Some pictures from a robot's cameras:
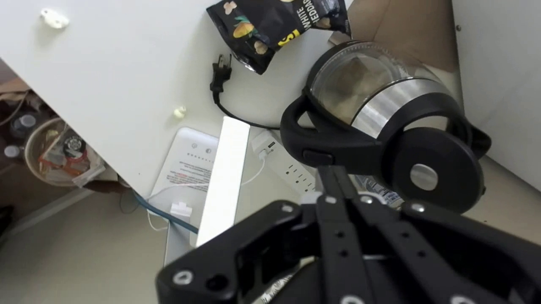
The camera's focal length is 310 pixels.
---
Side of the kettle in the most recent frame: right.
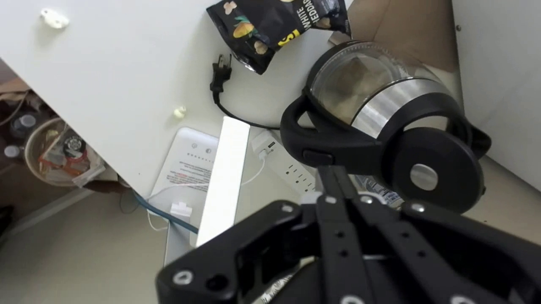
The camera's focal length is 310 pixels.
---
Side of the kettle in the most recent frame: right.
